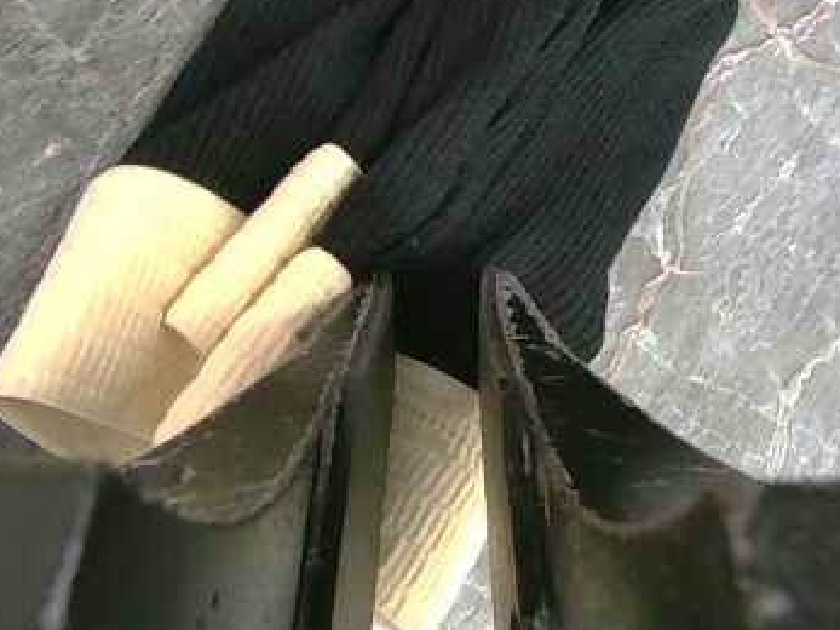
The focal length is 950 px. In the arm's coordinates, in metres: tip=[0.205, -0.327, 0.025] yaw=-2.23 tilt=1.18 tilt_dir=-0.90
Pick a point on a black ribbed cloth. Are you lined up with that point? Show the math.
Black ribbed cloth: at (490, 1)
Where the gripper would land if lowered vertically: (427, 300)
Gap right in the picture ≈ 0.008 m
Gap up in the picture ≈ 0.050 m
Picture right, in the arm's axes = (cos(yaw), sin(yaw)) = (cos(-2.23), sin(-2.23)) = (-0.612, -0.790)
Picture up, in the arm's axes = (-sin(yaw), cos(yaw)) = (0.790, -0.612)
Move = gap right × picture right + gap up × picture up = 0.008 × (-0.612, -0.790) + 0.050 × (0.790, -0.612) = (0.035, -0.037) m
Target = tip + move = (0.205, -0.327) + (0.035, -0.037) = (0.240, -0.364) m
Distance to move = √(0.035² + (-0.037)²) = 0.051 m
Lined up (within 0.02 m)? 0.051 ≥ 0.02, so no
